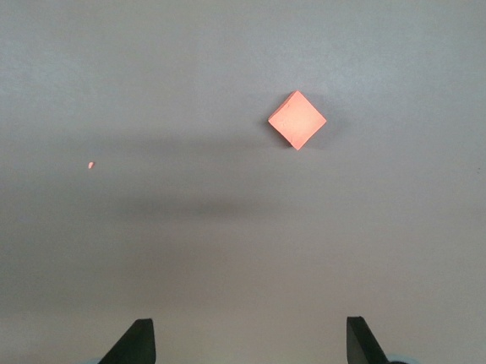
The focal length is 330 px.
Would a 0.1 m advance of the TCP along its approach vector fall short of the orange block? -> Yes
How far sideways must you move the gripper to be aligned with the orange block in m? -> 0.050 m right
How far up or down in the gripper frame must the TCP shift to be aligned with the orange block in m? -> 0.143 m up
